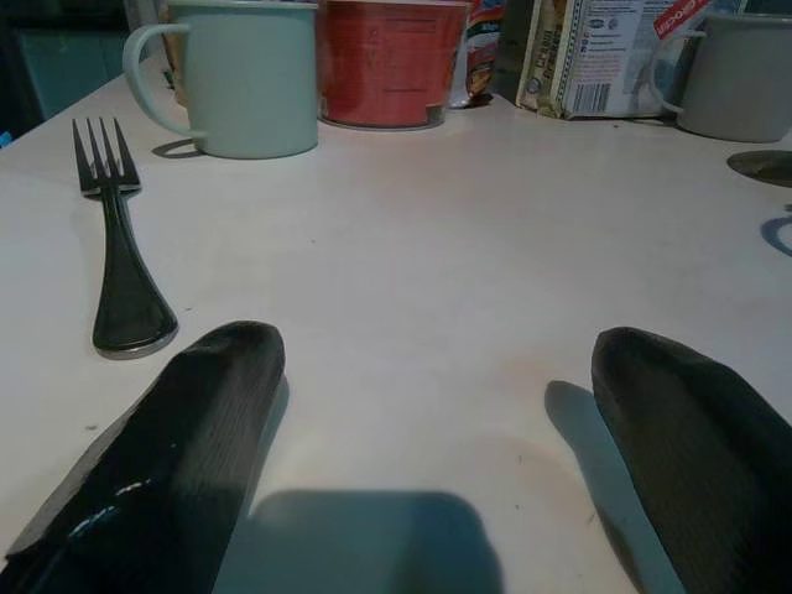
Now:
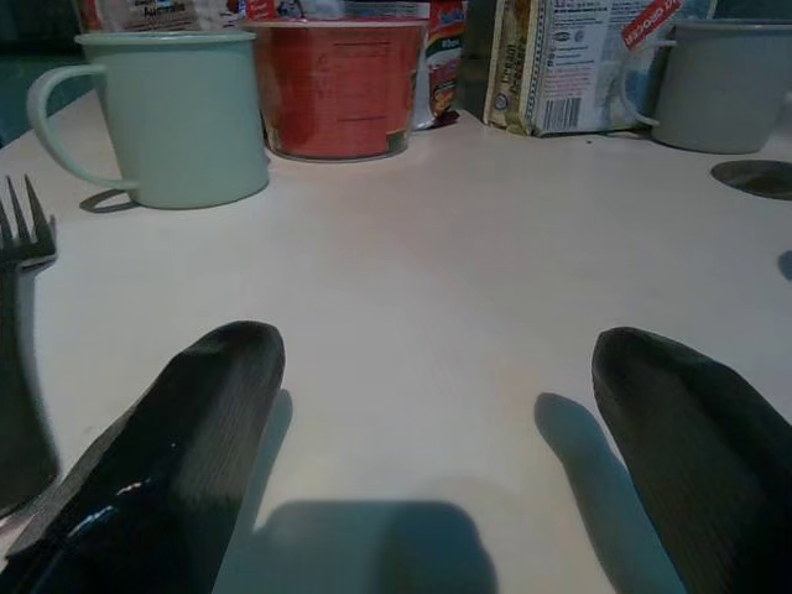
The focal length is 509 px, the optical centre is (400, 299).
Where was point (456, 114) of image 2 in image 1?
[489, 96]
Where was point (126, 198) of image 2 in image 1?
[193, 148]
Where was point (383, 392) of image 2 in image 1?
[422, 298]
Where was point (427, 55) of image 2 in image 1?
[468, 36]
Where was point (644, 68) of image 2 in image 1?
[673, 58]
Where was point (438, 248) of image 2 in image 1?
[470, 201]
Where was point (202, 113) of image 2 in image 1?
[267, 73]
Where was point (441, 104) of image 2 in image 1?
[476, 85]
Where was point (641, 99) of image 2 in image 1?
[669, 88]
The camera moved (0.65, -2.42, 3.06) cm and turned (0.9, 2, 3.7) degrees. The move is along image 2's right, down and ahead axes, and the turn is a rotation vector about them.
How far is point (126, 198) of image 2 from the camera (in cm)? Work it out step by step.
Same point in image 1: (193, 148)
Lens distortion: small
Corrected for the turn = (193, 148) rotated by (-0.9, -2, -3.7) degrees = (164, 169)
Shift in x = 164 - 126 = 38 px
Pixels from centre = 164 - 400 = -236 px
Depth = (focal length * move right - pixels from centre * move ahead) / shift = (509 * 0.65 - (-236) * 3.06) / 38 = (330.85 - (-722.16)) / 38 = 1053.01 / 38 = 27.7 cm
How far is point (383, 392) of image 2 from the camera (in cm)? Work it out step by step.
Same point in image 1: (422, 298)
Lens distortion: small
Corrected for the turn = (422, 298) rotated by (-0.9, -2, -3.7) degrees = (404, 305)
Shift in y = 305 - 392 = -87 px
Pixels from centre = 305 - 299 = 6 px
Depth = (focal length * move down - pixels from centre * move ahead) / shift = (509 * (-2.42) - 6 * 3.06) / (-87) = (-1231.78 - 18.36) / (-87) = -1250.14 / (-87) = 14.4 cm
